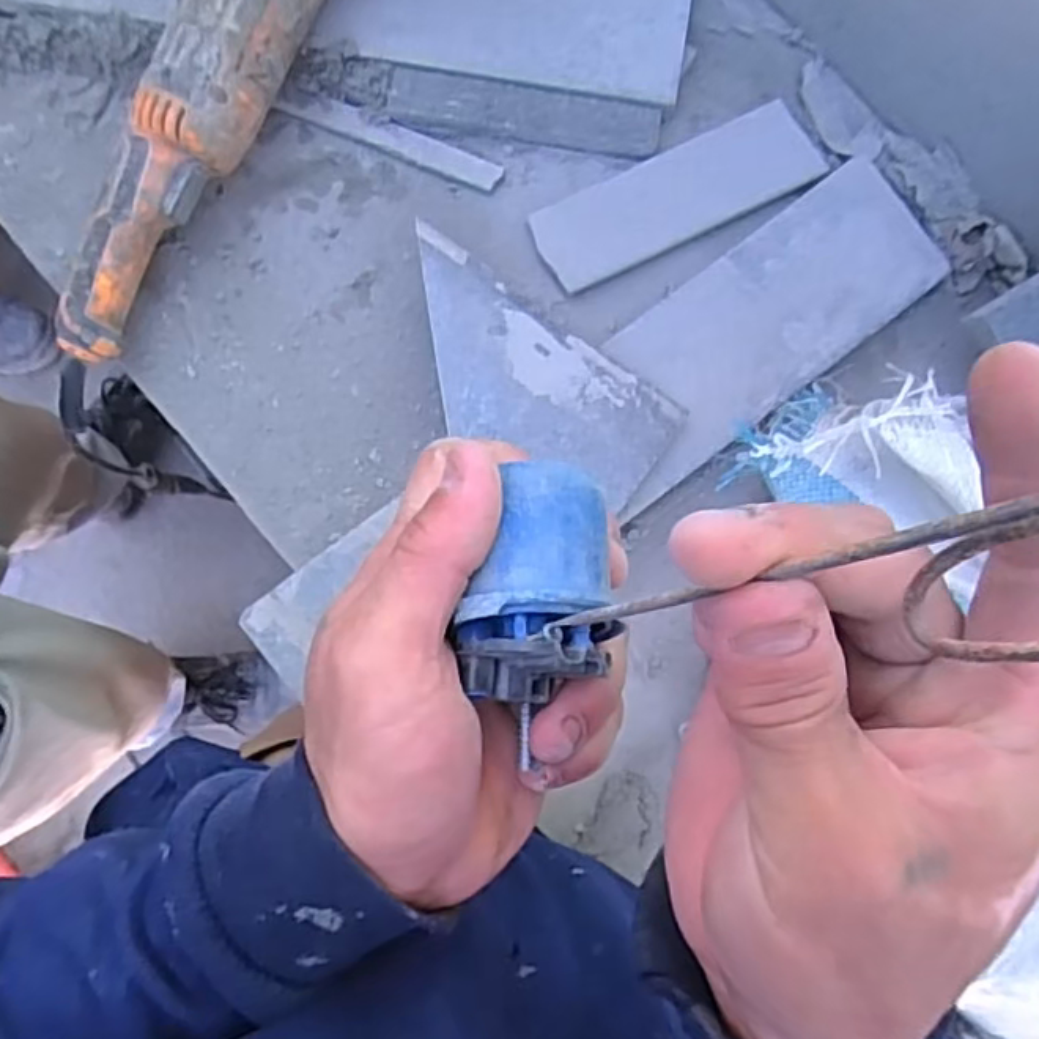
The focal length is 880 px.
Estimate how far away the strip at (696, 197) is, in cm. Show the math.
Edge pixels: (542, 260), (807, 134)
True size: about 18.2 cm
Size in the image = sqrt((807 - 542)^2 + (260 - 134)^2) = 293 px
Distance from the camera = focal length * true size / size in the image = 880 * 18.2 / 293 = 54.7 cm
